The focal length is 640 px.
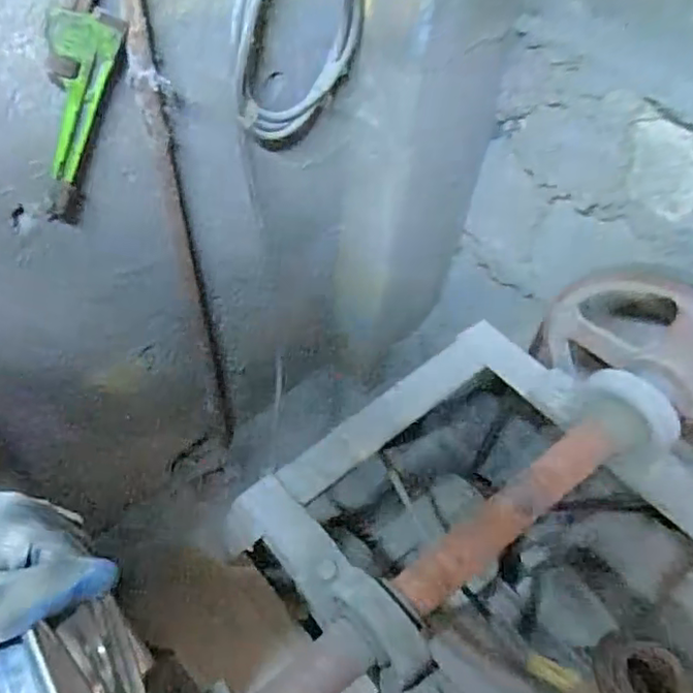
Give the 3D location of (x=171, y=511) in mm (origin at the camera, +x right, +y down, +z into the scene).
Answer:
(-349, 324, 1223)

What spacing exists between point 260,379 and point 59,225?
0.646 metres

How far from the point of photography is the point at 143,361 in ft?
3.070

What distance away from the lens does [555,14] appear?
2.709 ft

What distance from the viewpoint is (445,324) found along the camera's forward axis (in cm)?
123.6

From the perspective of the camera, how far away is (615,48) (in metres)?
0.817

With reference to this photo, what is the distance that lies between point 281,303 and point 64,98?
0.639 meters

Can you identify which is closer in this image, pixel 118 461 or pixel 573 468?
pixel 573 468

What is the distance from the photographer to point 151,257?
805 mm

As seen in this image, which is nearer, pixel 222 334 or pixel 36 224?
pixel 36 224

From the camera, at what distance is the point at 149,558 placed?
1182 mm

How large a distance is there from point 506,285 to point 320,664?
0.732 metres

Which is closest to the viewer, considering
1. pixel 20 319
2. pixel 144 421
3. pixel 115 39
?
pixel 115 39

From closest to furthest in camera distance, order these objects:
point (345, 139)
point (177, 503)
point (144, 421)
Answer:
1. point (345, 139)
2. point (144, 421)
3. point (177, 503)

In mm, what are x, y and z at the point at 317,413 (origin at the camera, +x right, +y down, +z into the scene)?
(-70, 138, 1329)

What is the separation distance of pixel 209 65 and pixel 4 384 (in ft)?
1.500

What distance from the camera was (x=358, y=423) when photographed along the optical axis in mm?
734

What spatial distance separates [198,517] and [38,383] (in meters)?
0.535

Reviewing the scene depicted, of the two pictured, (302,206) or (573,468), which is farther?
(302,206)

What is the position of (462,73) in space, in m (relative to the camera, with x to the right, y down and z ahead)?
(0.138, -0.344, 0.832)

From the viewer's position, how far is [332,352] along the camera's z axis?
50.53 inches

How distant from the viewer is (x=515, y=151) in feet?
3.205

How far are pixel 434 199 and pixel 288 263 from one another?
261mm
